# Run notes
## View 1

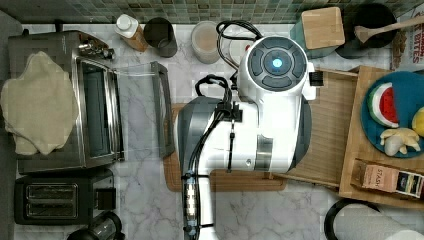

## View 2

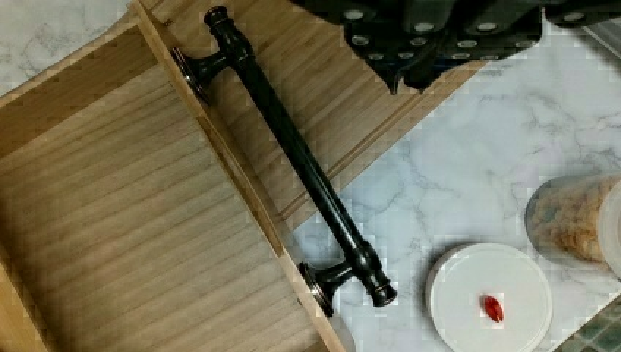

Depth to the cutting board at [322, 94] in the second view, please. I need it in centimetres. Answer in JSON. {"answer_cm": 48.7}
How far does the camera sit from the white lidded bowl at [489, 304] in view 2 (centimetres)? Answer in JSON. {"answer_cm": 43.3}
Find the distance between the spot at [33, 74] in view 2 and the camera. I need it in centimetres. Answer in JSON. {"answer_cm": 50.8}
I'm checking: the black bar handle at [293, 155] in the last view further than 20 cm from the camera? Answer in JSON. {"answer": true}
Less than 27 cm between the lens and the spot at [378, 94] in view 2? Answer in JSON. {"answer": false}
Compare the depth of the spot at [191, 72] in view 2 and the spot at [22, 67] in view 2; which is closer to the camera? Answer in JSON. {"answer": "spot at [191, 72] in view 2"}
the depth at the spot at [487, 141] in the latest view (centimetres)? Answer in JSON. {"answer_cm": 49.2}
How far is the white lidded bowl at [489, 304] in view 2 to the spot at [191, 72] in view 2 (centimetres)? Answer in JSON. {"answer_cm": 35.4}
